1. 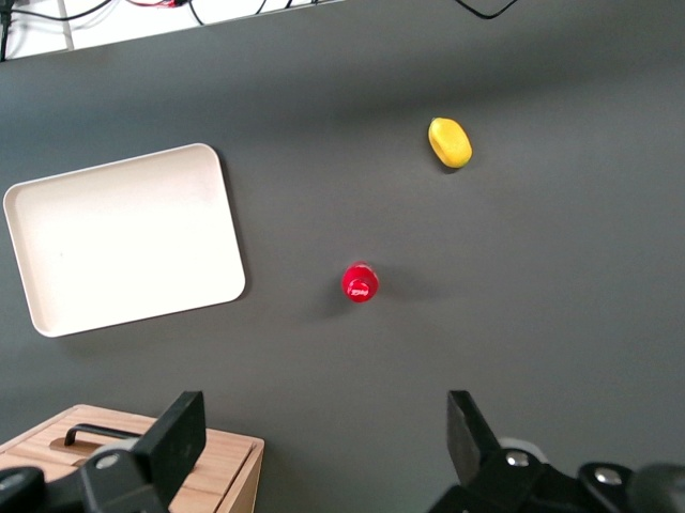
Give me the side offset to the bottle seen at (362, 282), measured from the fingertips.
27 mm to the right

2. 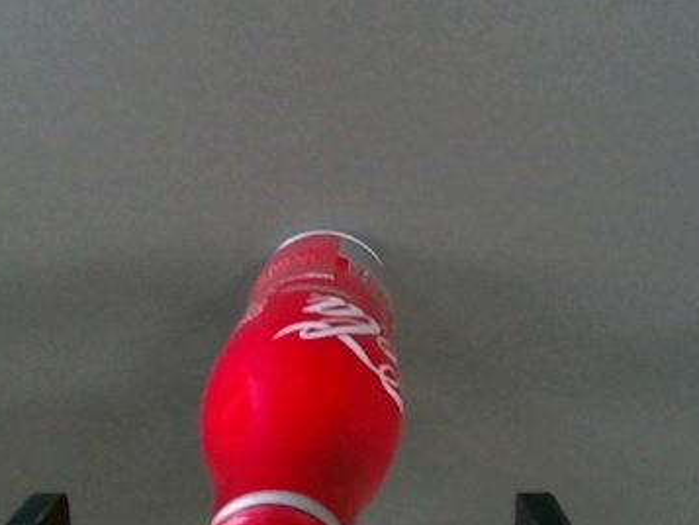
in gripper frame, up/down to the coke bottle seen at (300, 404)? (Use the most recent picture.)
23 mm up

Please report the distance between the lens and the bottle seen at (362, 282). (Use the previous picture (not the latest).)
~521 mm

